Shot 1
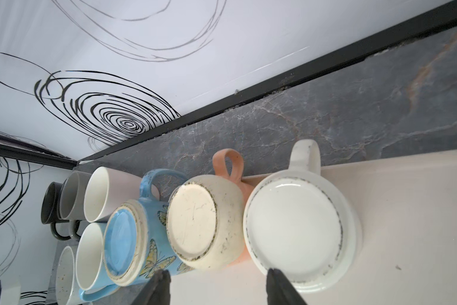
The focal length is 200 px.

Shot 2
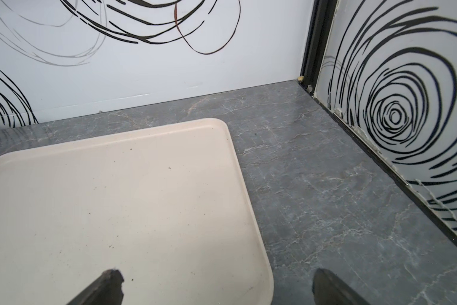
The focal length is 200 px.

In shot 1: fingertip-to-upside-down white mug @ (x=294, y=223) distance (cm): 7
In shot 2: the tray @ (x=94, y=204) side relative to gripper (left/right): left
